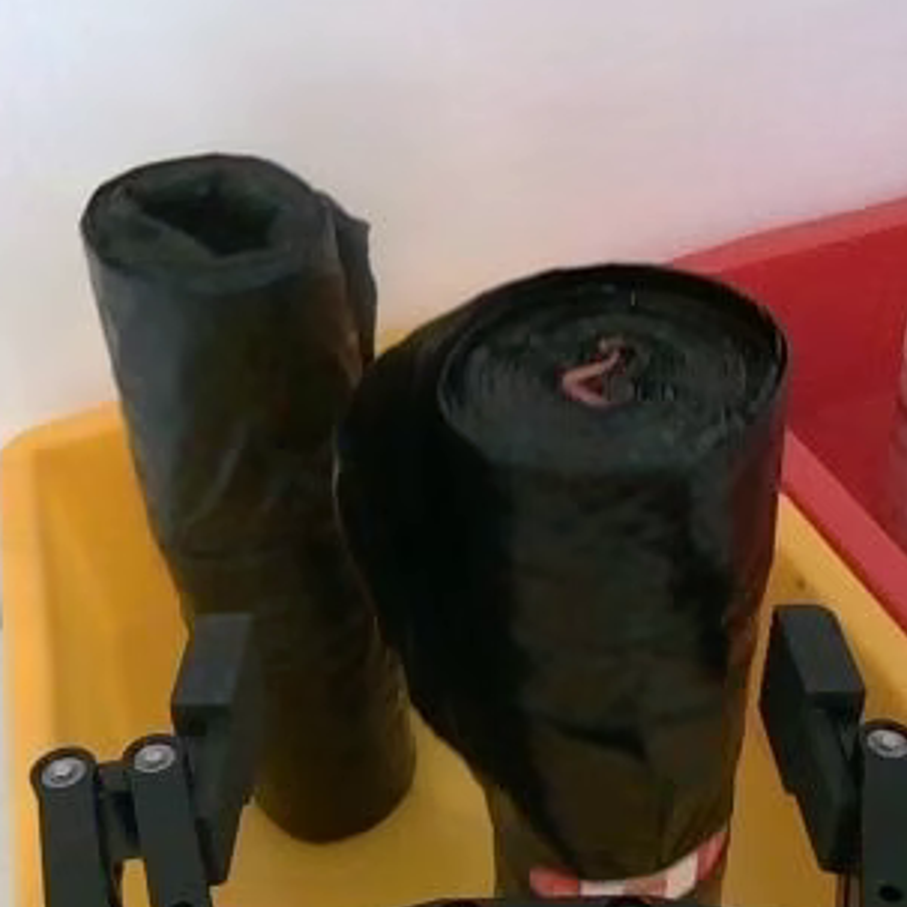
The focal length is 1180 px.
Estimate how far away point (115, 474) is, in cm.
31.9
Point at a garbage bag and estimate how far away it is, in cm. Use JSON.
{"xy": [573, 549], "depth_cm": 14.5}
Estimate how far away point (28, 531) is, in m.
0.293
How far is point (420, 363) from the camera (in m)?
0.153
